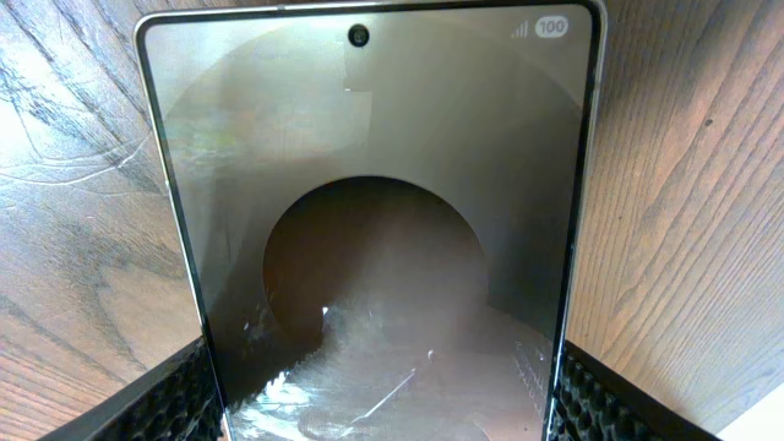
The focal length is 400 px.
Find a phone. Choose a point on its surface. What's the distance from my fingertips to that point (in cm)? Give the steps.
Where the fingertips would meet: at (390, 361), depth ≈ 9.5 cm
Phone: at (374, 126), depth ≈ 7.1 cm
Forward = object depth − fingertip depth = 7.1 − 9.5 = -2.4 cm
Right of the fingertips ≈ -0.3 cm
Down from the fingertips ≈ -5.0 cm
Distance = √(forward² + right² + down²) = √((-2.4)² + (-0.3)² + (-5.0)²) = 5.6 cm
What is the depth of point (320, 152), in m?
0.073
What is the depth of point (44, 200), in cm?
11.6
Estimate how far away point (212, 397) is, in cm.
8.5
